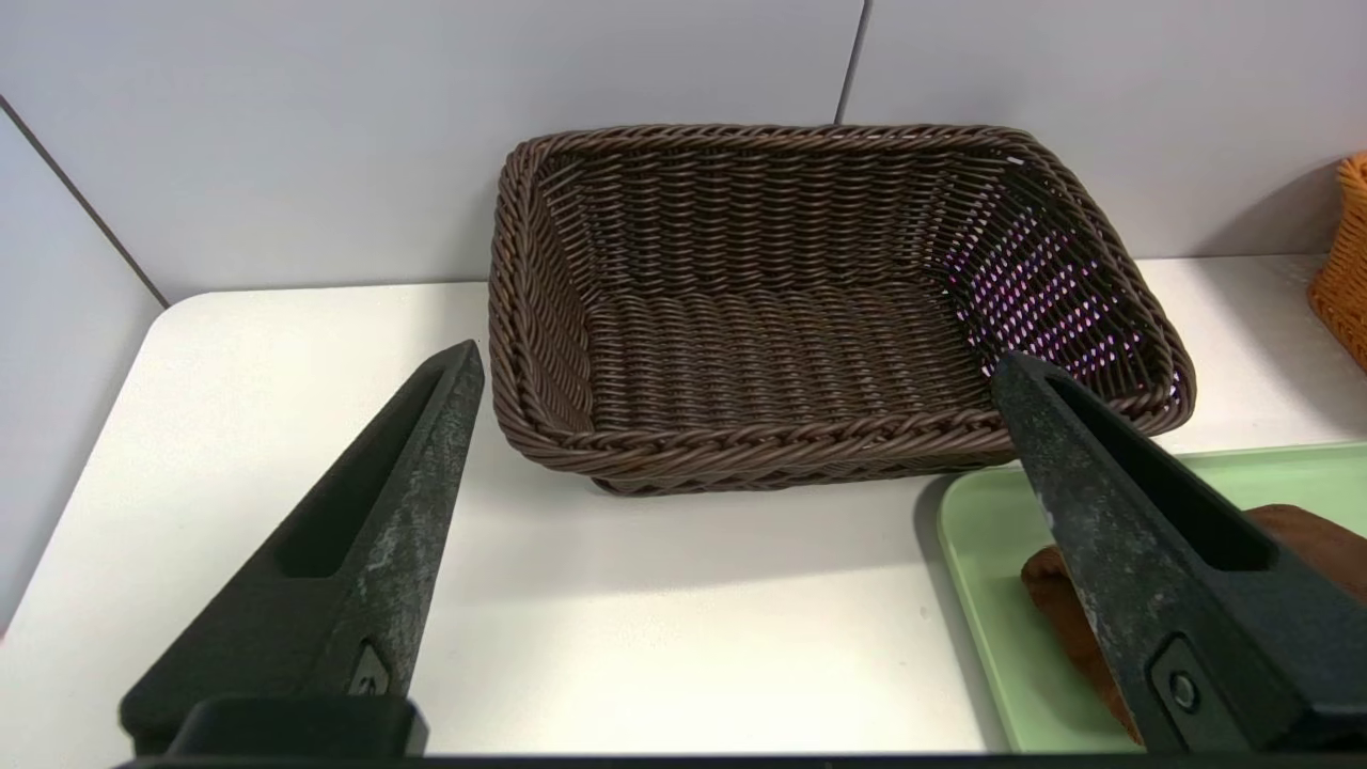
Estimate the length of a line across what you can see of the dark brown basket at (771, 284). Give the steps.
Physical size ~ 29.6 cm
Opposite edges: (491, 316), (1147, 290)
Apparent size = sqrt((1147 - 491)**2 + (316 - 290)**2) = 657 px
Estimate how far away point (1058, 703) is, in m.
0.297
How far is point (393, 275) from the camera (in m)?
0.425
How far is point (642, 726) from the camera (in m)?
0.287
